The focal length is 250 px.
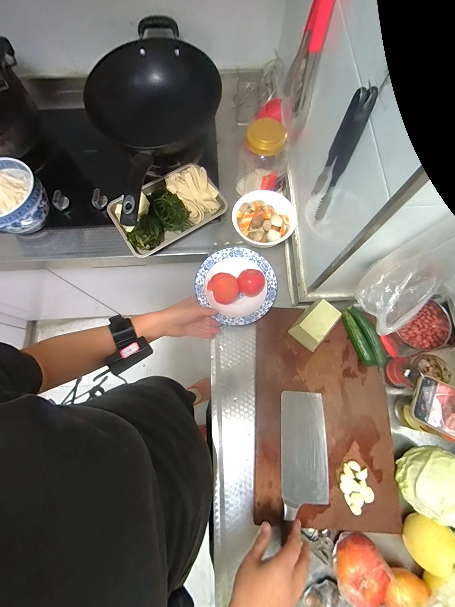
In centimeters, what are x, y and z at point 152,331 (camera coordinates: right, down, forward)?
(-13.6, 5.0, 44.9)

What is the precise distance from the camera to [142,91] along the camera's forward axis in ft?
2.244

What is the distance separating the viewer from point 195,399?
1.234m

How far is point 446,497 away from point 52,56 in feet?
5.454

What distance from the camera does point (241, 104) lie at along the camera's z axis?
2.559 feet

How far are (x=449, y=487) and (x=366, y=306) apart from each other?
15.23 inches

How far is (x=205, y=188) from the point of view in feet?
2.064

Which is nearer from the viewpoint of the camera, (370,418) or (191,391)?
(370,418)

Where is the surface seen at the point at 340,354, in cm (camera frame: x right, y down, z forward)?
(24.2, 11.0, 53.5)

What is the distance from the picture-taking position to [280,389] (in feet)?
1.685

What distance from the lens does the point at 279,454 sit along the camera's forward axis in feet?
1.575

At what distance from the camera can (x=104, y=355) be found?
0.407 m

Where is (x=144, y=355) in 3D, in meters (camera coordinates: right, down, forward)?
(-0.134, 0.084, 0.405)

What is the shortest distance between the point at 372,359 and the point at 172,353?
101.7 centimetres

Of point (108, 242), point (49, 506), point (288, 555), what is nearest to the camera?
point (49, 506)

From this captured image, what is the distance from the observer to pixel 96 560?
0.643ft

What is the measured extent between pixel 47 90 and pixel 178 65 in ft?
1.500

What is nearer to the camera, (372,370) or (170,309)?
(170,309)

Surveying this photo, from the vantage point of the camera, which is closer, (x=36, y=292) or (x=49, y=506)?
(x=49, y=506)

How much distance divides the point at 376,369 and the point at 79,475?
0.535 metres

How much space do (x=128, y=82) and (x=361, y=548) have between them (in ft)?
3.696

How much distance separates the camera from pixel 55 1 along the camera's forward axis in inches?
30.91

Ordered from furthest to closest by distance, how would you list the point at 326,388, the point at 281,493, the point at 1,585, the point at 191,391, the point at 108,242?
1. the point at 191,391
2. the point at 108,242
3. the point at 326,388
4. the point at 281,493
5. the point at 1,585
